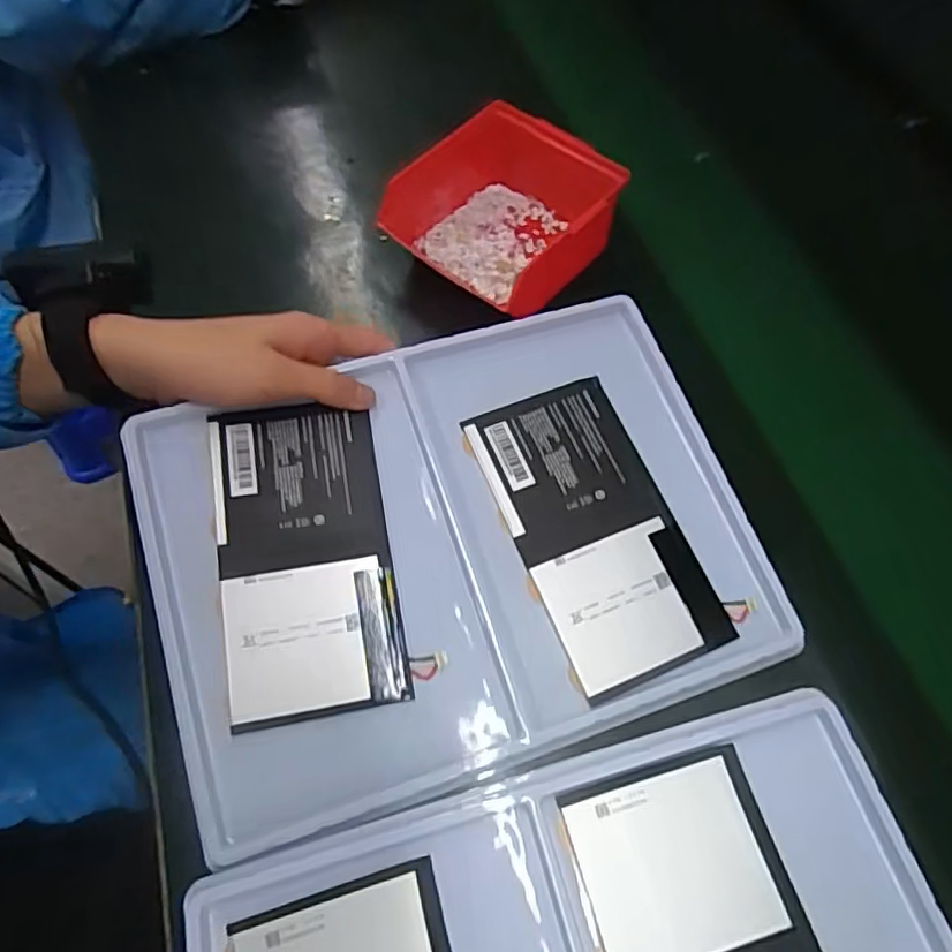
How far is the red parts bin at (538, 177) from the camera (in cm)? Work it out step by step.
Edge pixels: (419, 156), (593, 262)
Physical span ≈ 14.7 cm
Span in pixels = √((593 - 419)² + (262 - 156)²) = 204 px
Focal length ≈ 680 px
Distance = focal length · physical span / span in pixels = 680 · 14.7 / 204 = 49.0 cm
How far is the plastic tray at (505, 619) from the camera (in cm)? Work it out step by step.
Edge pixels: (163, 658), (725, 470)
Physical span ≈ 33.1 cm
Span in pixels = √((725 - 163)² + (658 - 470)²) = 593 px
Distance = focal length · physical span / span in pixels = 680 · 33.1 / 593 = 38.0 cm
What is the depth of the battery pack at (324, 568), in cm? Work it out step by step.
Edge pixels: (286, 408), (326, 716)
Physical span ≈ 17.0 cm
Span in pixels = √((326 - 286)² + (716 - 408)²) = 311 px
Distance = focal length · physical span / span in pixels = 680 · 17.0 / 311 = 37.2 cm
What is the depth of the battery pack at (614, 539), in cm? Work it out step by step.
Edge pixels: (533, 396), (661, 672)
Physical span ≈ 17.4 cm
Span in pixels = √((661 - 533)² + (672 - 396)²) = 304 px
Distance = focal length · physical span / span in pixels = 680 · 17.4 / 304 = 38.9 cm
